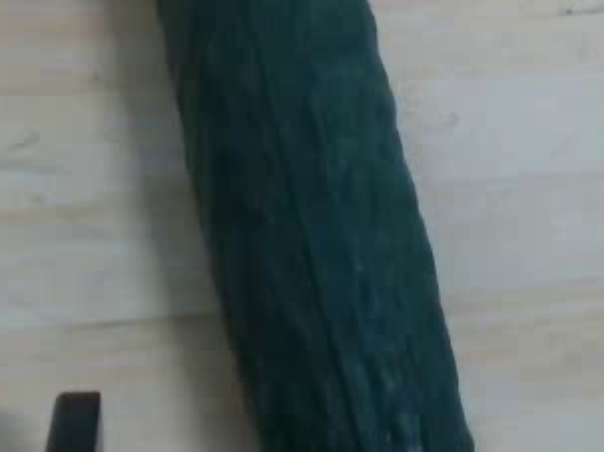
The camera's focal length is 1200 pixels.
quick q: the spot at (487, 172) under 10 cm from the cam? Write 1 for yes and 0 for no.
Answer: 0
